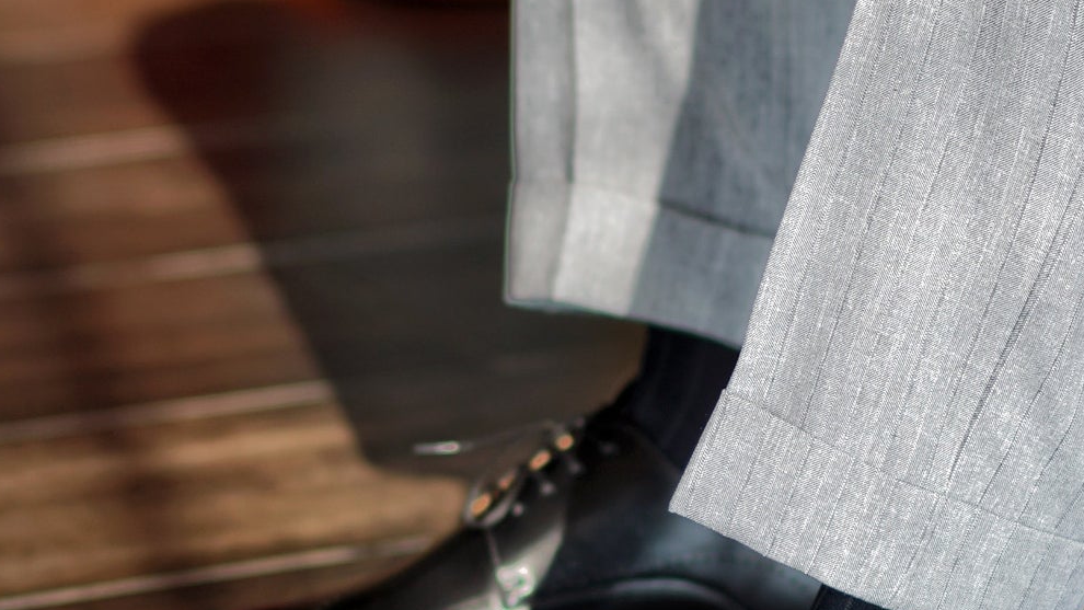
depth to the trouser cuff @ [881, 533] = 1.58 metres
